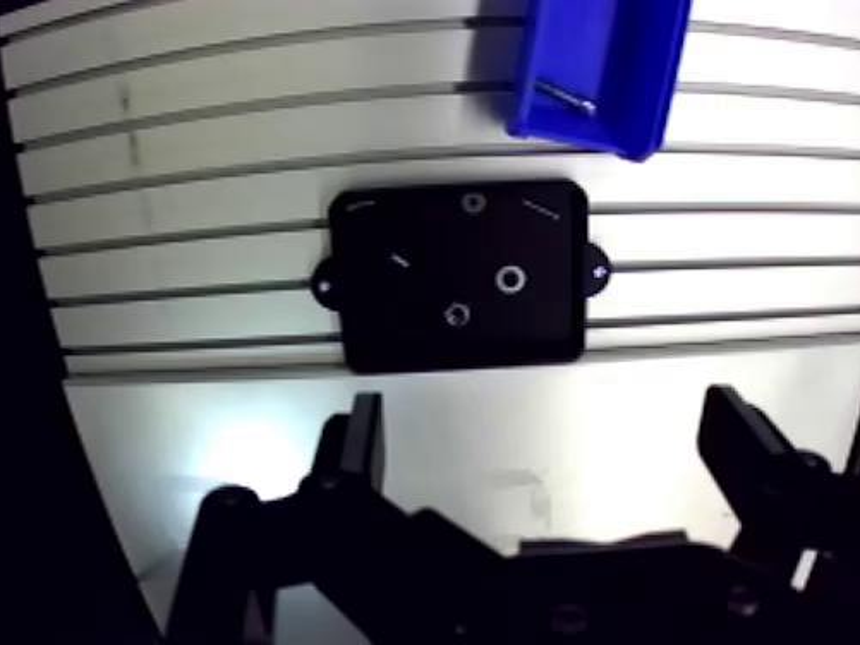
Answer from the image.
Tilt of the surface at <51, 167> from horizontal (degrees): 0
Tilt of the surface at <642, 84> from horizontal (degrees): 78
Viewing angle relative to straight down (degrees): 21
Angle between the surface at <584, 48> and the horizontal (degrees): 3
